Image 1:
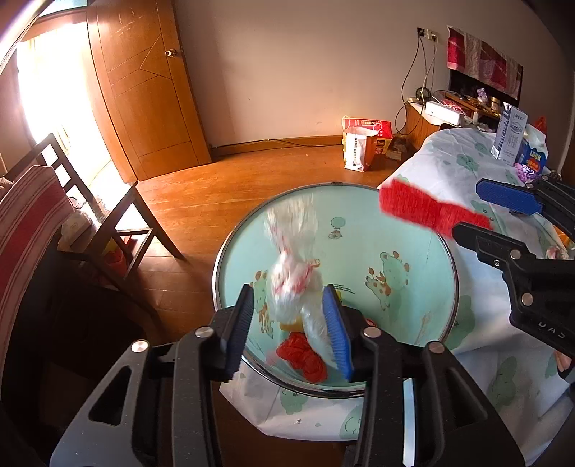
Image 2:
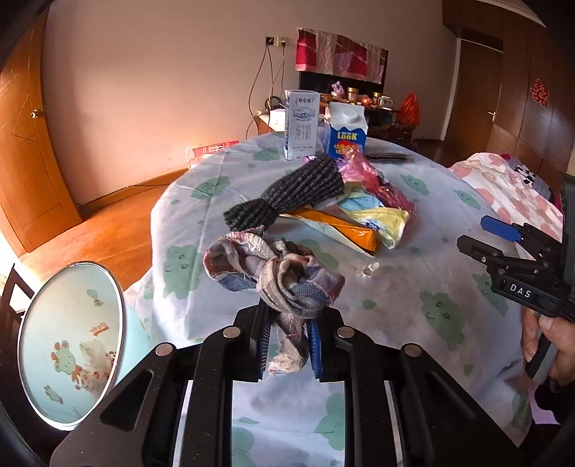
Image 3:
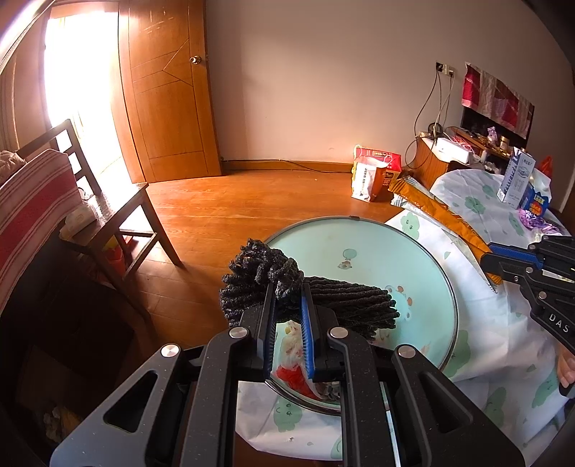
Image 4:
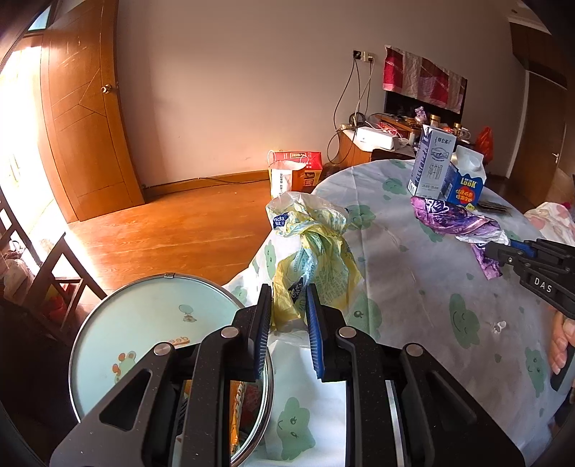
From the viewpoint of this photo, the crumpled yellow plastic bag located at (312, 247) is 14 centimeters away.
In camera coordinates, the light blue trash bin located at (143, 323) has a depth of 23 centimeters.
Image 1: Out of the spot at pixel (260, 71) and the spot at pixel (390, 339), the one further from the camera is the spot at pixel (260, 71).
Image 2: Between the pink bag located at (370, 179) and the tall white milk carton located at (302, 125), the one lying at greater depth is the tall white milk carton.
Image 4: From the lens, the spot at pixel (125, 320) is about 20 centimeters away.
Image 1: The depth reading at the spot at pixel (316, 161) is 149 centimeters.
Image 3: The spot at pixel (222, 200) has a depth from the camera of 145 centimeters.
